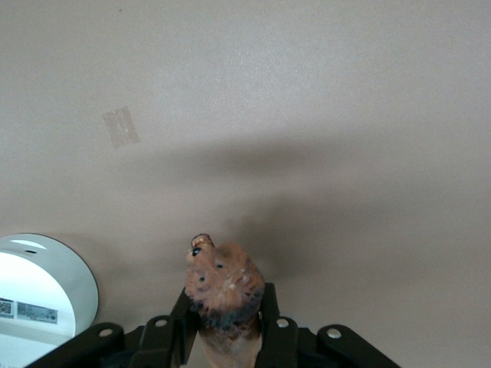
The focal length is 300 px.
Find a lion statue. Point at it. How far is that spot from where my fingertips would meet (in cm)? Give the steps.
Where the fingertips would meet: at (229, 299), depth ≈ 16.4 cm
Lion statue: at (224, 295), depth ≈ 12.0 cm
Forward = object depth − fingertip depth = 12.0 − 16.4 = -4.4 cm
Right of the fingertips ≈ 0.1 cm
Down from the fingertips ≈ -1.9 cm
Total distance = √(forward² + right² + down²) = √((-4.4)² + 0.1² + (-1.9)²) = 4.8 cm
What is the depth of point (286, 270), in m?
0.265
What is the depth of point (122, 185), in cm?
25.1
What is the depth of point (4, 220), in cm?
26.0
